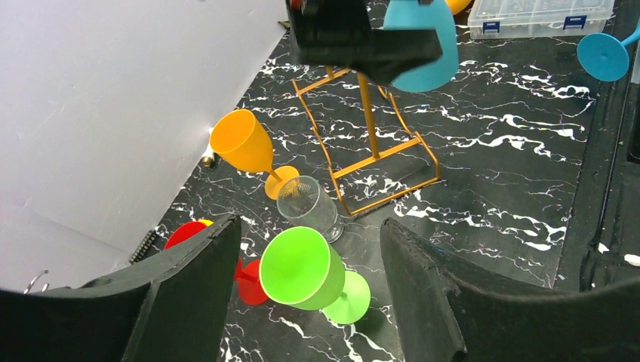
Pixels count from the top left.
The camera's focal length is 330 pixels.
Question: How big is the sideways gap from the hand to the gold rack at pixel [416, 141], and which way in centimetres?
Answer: right by 16.5 cm

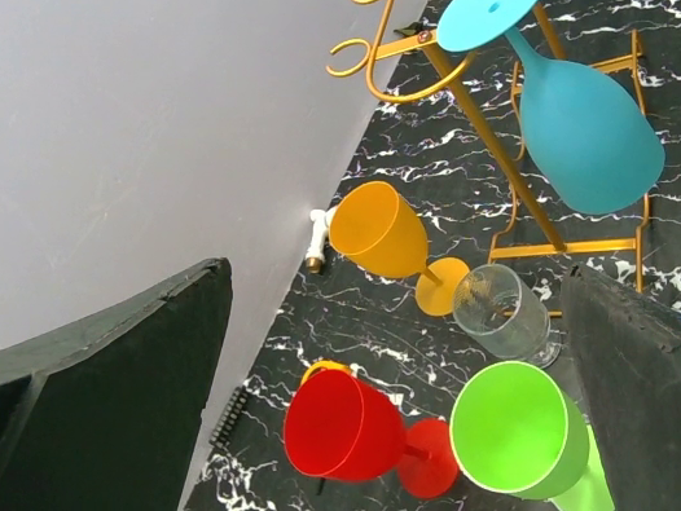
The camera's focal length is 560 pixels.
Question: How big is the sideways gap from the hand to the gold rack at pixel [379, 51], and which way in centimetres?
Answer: left by 1.3 cm

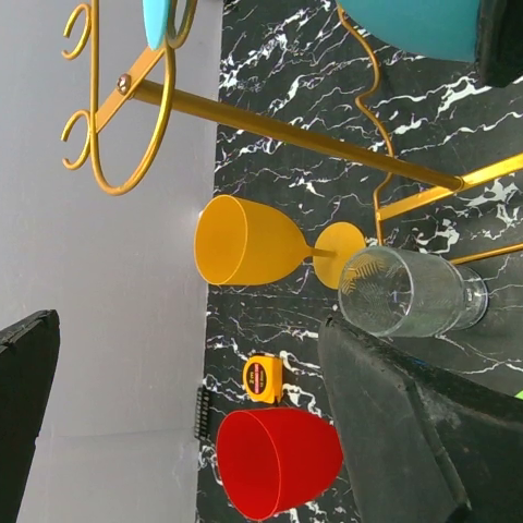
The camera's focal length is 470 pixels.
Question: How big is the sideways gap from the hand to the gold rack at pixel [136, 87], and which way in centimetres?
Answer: left by 2.5 cm

